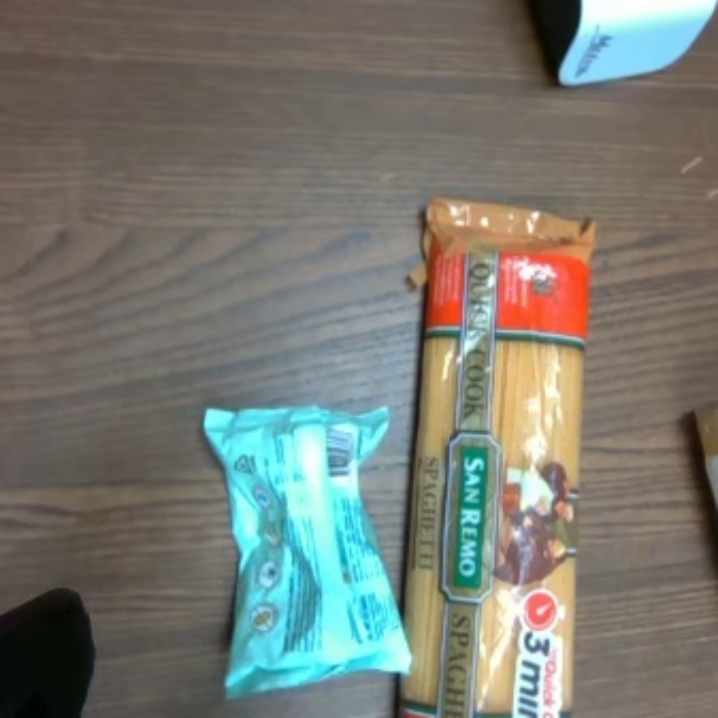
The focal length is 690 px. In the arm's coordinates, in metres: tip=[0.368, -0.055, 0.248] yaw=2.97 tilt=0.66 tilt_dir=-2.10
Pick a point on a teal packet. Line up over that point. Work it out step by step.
Teal packet: pixel (318, 631)
Spot straight below the gripper: (304, 536)
Offset right in the picture: about 0.007 m
Offset up in the picture: about -0.041 m
Picture right, in the arm's axes = (cos(yaw), sin(yaw)) = (cos(2.97), sin(2.97)) = (-0.985, 0.171)
Picture up, in the arm's axes = (-sin(yaw), cos(yaw)) = (-0.171, -0.985)
Move = offset right * picture right + offset up * picture up = 0.007 * (-0.985, 0.171) + (-0.041) * (-0.171, -0.985) = (0.000, 0.042) m
New position = tip + move = (0.368, -0.055) + (0.000, 0.042) = (0.368, -0.013) m
Distance to move = sqrt(0.000^2 + 0.042^2) = 0.042 m
Lined up to begin with (within 0.02 m)? 0.042 >= 0.02, so no
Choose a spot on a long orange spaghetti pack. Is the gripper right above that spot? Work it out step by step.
Long orange spaghetti pack: pixel (484, 716)
Spot straight below the gripper: (304, 536)
Offset right in the picture: about 0.082 m
Offset up in the picture: about -0.080 m
Picture right, in the arm's axes = (cos(yaw), sin(yaw)) = (cos(2.97), sin(2.97)) = (-0.985, 0.171)
Picture up, in the arm's axes = (-sin(yaw), cos(yaw)) = (-0.171, -0.985)
Move = offset right * picture right + offset up * picture up = 0.082 * (-0.985, 0.171) + (-0.080) * (-0.171, -0.985) = (-0.067, 0.093) m
New position = tip + move = (0.368, -0.055) + (-0.067, 0.093) = (0.301, 0.038) m
Distance to move = sqrt((-0.067)^2 + 0.093^2) = 0.115 m
Lined up (within 0.02 m)? 0.115 >= 0.02, so no
